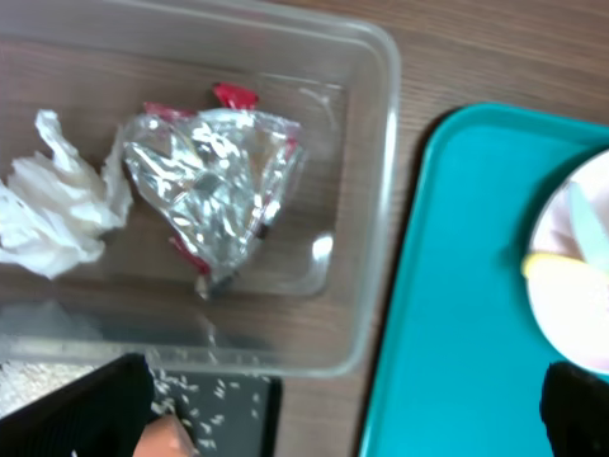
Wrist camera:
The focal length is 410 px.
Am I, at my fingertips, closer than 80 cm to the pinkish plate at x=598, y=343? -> Yes.
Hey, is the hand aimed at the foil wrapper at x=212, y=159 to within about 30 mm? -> No.
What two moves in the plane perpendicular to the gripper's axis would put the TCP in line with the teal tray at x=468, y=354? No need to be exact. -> Right: 10 cm, down: 17 cm.
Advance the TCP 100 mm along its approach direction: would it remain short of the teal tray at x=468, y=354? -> Yes.
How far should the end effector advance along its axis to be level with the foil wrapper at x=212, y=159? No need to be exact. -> 16 cm.
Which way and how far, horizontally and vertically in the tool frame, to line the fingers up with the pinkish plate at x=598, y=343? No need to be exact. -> Right: 21 cm, down: 16 cm.
